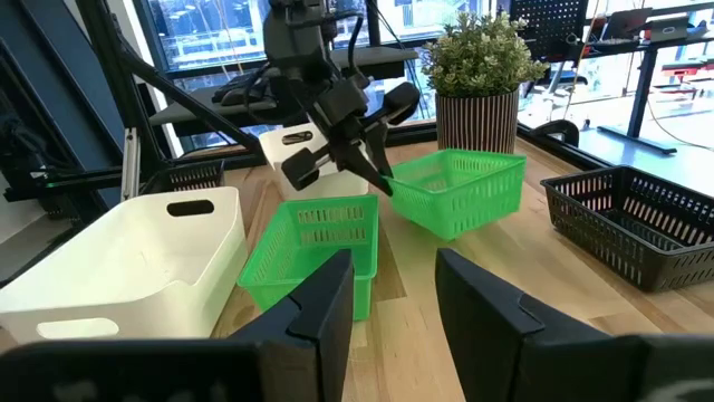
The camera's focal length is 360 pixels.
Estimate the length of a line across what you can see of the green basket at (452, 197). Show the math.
Physical size ~ 13.6 cm
Opposite edges: (393, 194), (520, 194)
Size in the image = 520 - 393 = 127 px
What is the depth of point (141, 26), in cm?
282.9
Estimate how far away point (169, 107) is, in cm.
81.9
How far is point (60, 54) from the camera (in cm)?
73.5
